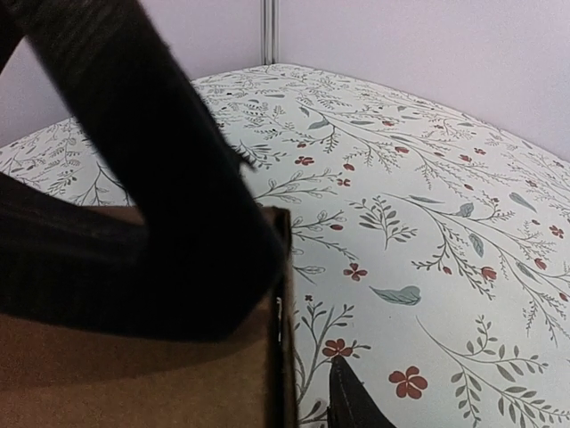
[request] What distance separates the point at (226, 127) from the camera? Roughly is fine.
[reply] 33 cm.
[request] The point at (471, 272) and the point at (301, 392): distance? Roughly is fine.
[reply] 12 cm.
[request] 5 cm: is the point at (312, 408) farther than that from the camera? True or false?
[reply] True.
